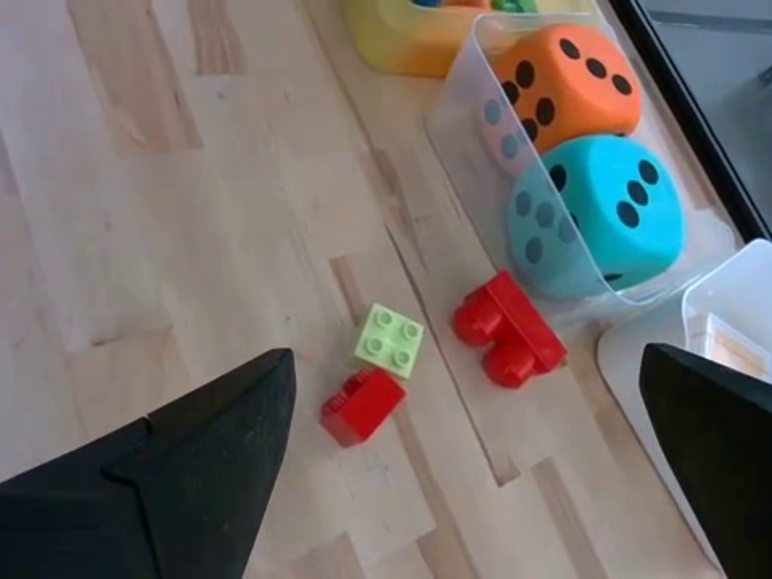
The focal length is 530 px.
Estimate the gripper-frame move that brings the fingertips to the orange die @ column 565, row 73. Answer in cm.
right: 7.0 cm, then up: 6.6 cm, then forward: 25.0 cm

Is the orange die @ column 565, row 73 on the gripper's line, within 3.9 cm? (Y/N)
N

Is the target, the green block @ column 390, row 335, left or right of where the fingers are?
left

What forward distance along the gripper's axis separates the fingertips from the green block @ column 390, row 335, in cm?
15.4 cm

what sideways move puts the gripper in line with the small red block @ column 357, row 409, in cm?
left: 4.6 cm

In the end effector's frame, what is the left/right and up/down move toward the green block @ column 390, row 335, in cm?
left: 3.4 cm, then down: 6.6 cm

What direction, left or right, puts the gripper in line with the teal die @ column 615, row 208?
right

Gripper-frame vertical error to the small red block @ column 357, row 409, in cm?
down: 8.3 cm

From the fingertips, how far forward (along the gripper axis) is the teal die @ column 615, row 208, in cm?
19.6 cm

